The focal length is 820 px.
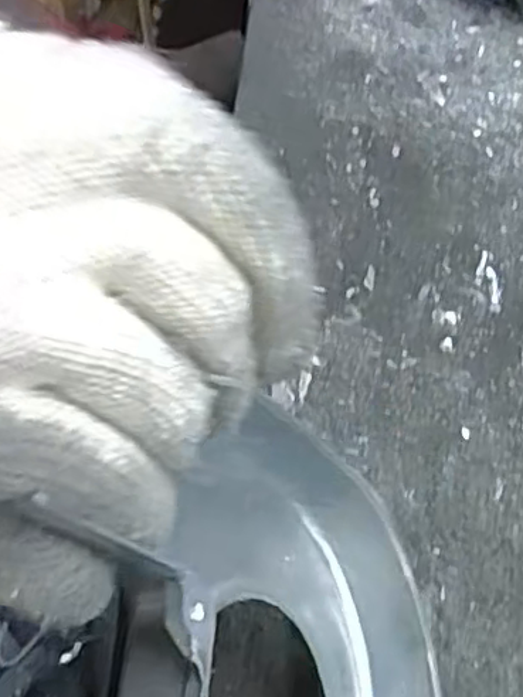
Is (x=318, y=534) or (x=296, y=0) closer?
(x=318, y=534)

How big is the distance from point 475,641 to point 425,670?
2.5cm

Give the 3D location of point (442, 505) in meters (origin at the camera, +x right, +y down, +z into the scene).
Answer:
(0.073, 0.063, 0.323)

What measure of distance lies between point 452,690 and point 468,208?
21.1 centimetres

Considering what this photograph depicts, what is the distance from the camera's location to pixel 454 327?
1.160 ft

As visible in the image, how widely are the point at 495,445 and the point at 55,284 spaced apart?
0.727ft

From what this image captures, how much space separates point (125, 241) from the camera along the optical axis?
16.3 cm

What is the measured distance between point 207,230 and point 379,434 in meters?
0.186

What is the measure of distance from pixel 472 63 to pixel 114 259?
1.030 ft

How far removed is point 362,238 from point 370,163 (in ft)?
0.142

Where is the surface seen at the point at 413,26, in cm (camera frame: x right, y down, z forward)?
(8.1, -17.2, 43.0)

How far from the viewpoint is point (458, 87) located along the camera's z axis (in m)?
0.410

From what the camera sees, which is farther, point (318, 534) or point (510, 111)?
point (510, 111)

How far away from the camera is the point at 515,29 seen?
0.417 meters

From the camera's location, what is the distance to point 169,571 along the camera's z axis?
186mm

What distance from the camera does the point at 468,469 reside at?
0.327 m

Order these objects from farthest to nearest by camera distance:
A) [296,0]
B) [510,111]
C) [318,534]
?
[296,0] → [510,111] → [318,534]

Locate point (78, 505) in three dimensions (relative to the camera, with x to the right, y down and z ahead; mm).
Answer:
(-35, 30, 164)

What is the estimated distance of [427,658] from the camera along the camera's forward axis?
11.34 inches

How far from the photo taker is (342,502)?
0.284 m

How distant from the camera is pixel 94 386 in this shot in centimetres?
16.4

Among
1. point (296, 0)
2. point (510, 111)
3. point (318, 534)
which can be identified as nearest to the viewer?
point (318, 534)
